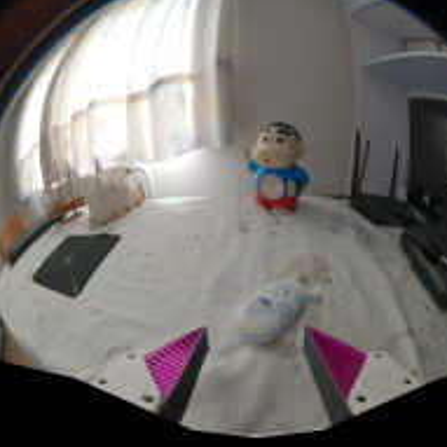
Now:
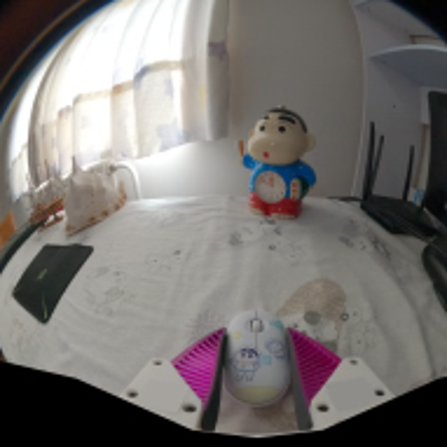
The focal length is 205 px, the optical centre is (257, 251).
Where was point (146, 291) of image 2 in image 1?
[174, 264]
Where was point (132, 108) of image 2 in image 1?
[147, 116]
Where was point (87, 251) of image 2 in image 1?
[115, 238]
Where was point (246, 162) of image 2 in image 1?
[252, 167]
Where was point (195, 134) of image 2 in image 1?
[205, 141]
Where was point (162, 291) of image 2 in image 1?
[187, 264]
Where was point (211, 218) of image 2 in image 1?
[223, 213]
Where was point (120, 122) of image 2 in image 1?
[136, 129]
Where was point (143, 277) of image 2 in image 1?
[171, 255]
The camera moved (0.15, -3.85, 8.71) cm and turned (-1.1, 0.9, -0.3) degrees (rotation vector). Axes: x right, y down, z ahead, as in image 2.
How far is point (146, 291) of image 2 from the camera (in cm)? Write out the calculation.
Same point in image 1: (174, 264)
Lens distortion: too large to triangulate
Estimated depth ≈ 24.5 cm
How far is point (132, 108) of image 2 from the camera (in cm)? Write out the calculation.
Same point in image 1: (147, 116)
Lens distortion: too large to triangulate
Estimated depth ≈ 44.0 cm
